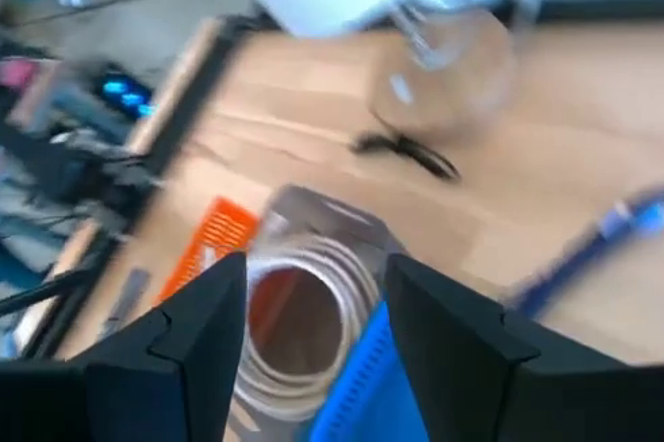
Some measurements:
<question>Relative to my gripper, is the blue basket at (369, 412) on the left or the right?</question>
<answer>My answer: right.</answer>
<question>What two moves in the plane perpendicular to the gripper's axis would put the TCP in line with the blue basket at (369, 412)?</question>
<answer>Move 0.060 m right and 0.222 m down.</answer>
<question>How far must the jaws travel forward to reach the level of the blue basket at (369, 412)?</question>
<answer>Approximately 0.164 m.</answer>
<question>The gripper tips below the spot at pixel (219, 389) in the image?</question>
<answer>No.</answer>
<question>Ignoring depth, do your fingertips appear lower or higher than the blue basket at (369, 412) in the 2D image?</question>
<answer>The fingertips are higher in the 2D image.</answer>
